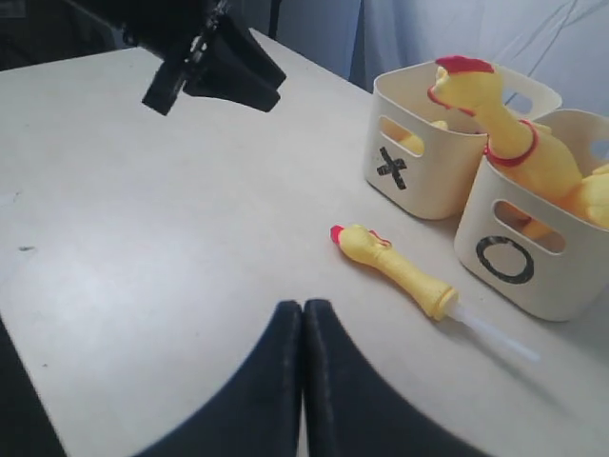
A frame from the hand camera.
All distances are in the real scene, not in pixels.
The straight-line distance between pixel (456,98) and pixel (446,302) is eight inches.
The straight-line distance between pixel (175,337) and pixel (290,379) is sixteen inches.
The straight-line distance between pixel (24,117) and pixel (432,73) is twenty-five inches.
